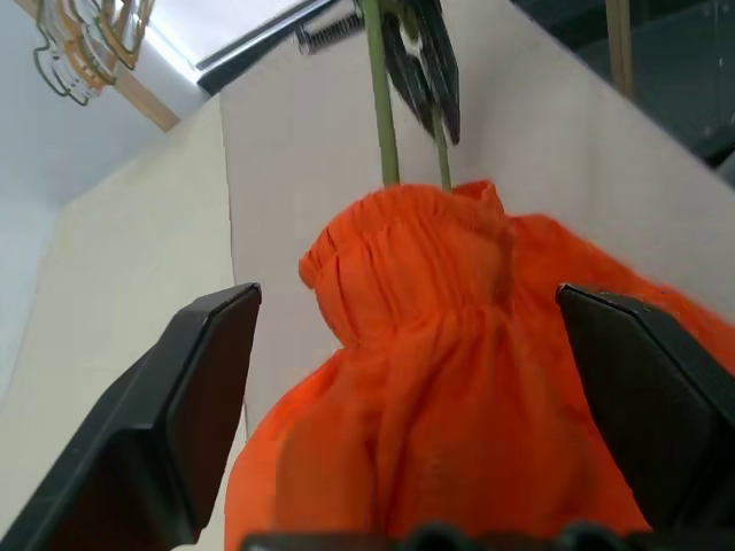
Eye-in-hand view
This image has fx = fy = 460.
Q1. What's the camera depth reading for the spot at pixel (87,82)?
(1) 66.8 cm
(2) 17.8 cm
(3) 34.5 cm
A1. (1)

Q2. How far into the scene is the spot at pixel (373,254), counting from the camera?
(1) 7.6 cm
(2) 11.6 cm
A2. (2)

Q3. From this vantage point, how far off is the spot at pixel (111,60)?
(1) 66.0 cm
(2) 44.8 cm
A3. (1)

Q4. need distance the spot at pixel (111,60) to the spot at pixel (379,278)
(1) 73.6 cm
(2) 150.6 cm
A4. (1)

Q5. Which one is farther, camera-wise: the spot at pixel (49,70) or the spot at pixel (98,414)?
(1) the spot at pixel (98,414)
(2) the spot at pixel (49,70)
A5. (2)

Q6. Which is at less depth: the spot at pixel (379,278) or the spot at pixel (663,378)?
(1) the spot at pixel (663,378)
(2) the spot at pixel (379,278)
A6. (1)

